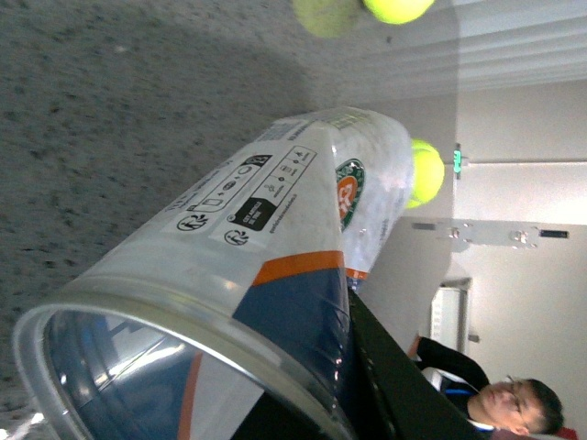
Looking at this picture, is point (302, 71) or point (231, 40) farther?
point (302, 71)

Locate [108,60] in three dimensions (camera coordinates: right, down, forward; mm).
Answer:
(-61, -54, 119)

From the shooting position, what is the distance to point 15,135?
0.097 metres

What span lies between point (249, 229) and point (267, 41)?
6.19 inches

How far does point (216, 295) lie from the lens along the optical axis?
6.6cm

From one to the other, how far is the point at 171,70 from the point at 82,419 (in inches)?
4.78

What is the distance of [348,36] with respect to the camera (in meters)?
0.310

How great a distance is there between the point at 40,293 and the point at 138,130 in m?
0.062

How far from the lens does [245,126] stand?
18.6 centimetres

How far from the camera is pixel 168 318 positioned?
0.197 feet

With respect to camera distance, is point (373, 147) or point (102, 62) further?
point (373, 147)

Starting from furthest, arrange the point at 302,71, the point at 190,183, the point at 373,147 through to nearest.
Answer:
1. the point at 302,71
2. the point at 373,147
3. the point at 190,183

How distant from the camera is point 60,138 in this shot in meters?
0.107

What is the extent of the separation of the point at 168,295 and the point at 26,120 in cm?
7.4

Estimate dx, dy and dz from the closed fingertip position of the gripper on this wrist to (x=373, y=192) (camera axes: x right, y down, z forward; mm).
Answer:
(29, -37, 71)

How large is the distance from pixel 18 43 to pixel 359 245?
0.133 m

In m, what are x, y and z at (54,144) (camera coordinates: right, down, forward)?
(-0.070, -0.024, 0.106)

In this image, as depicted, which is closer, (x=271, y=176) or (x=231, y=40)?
(x=271, y=176)

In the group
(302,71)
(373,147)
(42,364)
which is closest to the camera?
(42,364)

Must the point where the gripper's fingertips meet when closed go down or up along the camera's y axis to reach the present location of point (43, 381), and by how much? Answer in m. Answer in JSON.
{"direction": "down", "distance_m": 0.018}

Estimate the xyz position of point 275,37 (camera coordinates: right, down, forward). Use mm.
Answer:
(-10, -108, 208)

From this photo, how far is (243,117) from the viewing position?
0.185 meters

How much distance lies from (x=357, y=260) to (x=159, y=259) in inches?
4.03

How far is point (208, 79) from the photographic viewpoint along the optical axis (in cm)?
16.1

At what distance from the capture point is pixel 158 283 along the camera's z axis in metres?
0.066

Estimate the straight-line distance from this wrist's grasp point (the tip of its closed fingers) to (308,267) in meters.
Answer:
0.025

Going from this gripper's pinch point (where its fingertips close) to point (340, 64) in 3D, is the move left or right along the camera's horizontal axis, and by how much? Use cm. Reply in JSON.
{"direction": "right", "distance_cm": 3.0}
